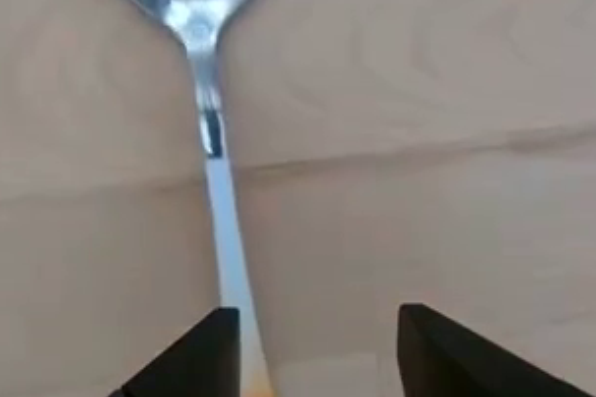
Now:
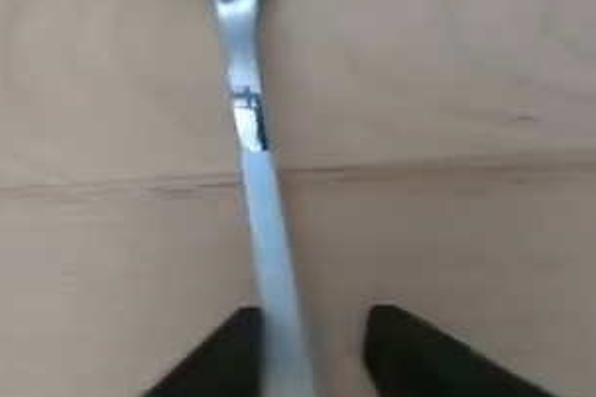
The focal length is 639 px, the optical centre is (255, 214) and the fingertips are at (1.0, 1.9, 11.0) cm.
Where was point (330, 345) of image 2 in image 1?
[273, 308]
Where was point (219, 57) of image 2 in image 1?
[188, 87]
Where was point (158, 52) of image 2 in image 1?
[139, 83]
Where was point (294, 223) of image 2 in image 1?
[244, 213]
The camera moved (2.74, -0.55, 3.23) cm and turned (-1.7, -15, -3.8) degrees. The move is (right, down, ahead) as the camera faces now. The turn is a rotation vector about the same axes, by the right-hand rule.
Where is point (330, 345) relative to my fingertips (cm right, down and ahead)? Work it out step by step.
In image 1: (273, 308)
Lens distortion: small
Without the rotation = (273, 308) rotated by (1.7, 15, 3.8) degrees = (439, 299)
Shift in x = 439 - 330 = 109 px
Pixels from centre = 439 - 255 = 184 px
Depth = (focal length · move right - pixels from centre · move ahead) / shift = (639 · 2.74 - 184 · 3.23) / 109 = (1750.86 - 594.32) / 109 = 1156.54 / 109 = 10.6 cm
Right of the camera = (x - centre x) · depth / focal length = (330 - 255) · 10.6 / 639 = 1.2 cm
Down from the camera = (y - centre y) · depth / focal length = (345 - 214) · 10.6 / 639 = 2.2 cm
Offset = (right, down, depth) - fingertips = (1.2, 2.2, 10.6) - (1.0, 1.9, 11.0) = (0.2, 0.3, -0.4) cm
If I closed now, would that point be between the fingertips? yes
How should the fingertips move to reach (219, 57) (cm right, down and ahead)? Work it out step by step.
In image 1: (188, 87)
Lens distortion: small
Without the rotation = (188, 87) rotated by (1.7, 15, 3.8) degrees = (366, 67)
Shift in x = 366 - 219 = 147 px
Pixels from centre = 366 - 255 = 111 px
Depth = (focal length · move right - pixels from centre · move ahead) / shift = (639 · 2.74 - 111 · 3.23) / 147 = (1750.86 - 358.53) / 147 = 1392.33 / 147 = 9.5 cm
Right of the camera = (x - centre x) · depth / focal length = (219 - 255) · 9.5 / 639 = -0.5 cm
Down from the camera = (y - centre y) · depth / focal length = (57 - 214) · 9.5 / 639 = -2.3 cm
Offset = (right, down, depth) - fingertips = (-0.5, -2.3, 9.5) - (1.0, 1.9, 11.0) = (-1.5, -4.2, -1.5) cm
If I closed now, would that point be between the fingertips? no
